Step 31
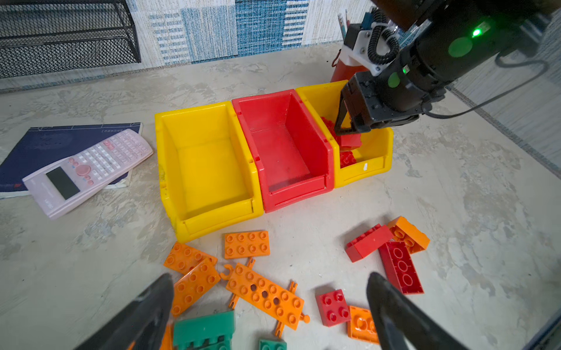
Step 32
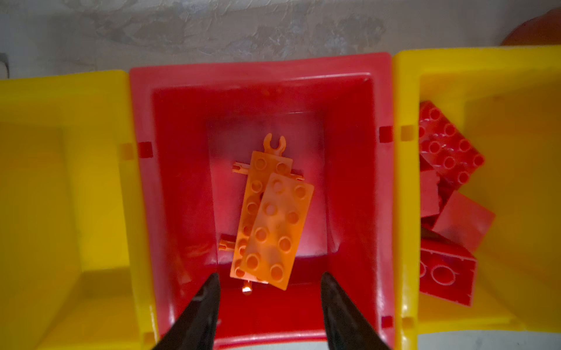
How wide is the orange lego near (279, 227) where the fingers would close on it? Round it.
3 centimetres
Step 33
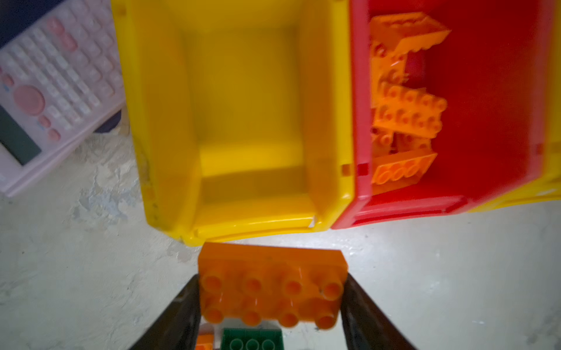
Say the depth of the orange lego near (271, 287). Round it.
9 centimetres
